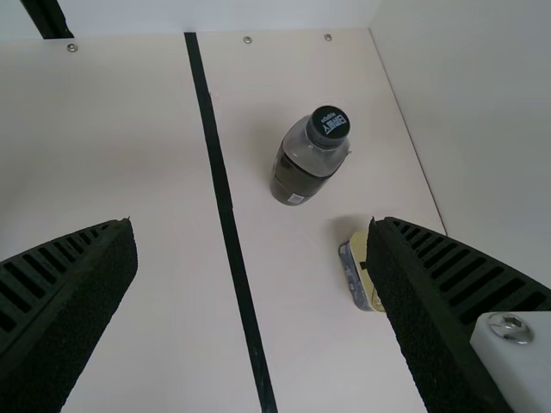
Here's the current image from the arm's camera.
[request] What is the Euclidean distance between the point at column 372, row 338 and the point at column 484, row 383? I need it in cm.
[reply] around 40.8 cm
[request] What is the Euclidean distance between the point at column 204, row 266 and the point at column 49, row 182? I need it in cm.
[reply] around 21.8 cm
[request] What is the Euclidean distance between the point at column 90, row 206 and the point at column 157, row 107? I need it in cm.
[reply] around 16.3 cm
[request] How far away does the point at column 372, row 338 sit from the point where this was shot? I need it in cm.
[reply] around 42.9 cm
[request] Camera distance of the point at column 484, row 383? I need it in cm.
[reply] around 5.6 cm
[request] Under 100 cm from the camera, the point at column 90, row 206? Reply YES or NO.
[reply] YES
